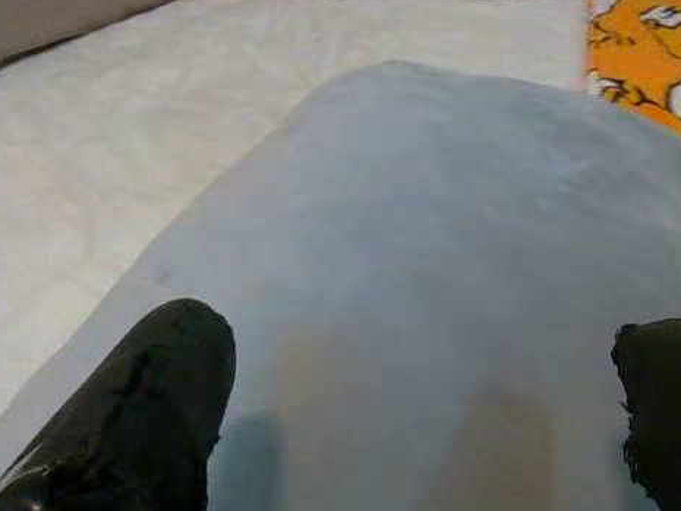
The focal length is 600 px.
The spot at pixel (x=41, y=94) is more remote from the camera than the spot at pixel (x=601, y=290) by 54 centimeters.
The distance from the camera to the spot at pixel (x=658, y=489) is 9 centimeters.
The spot at pixel (x=514, y=117) lies at roughly 24 centimeters from the camera.
The estimated distance from the pillow at (x=443, y=245) to the spot at pixel (x=620, y=34) is 70 centimeters.
Comparing the pillow at (x=443, y=245) and the spot at pixel (x=403, y=410), the more distant object is the pillow at (x=443, y=245).
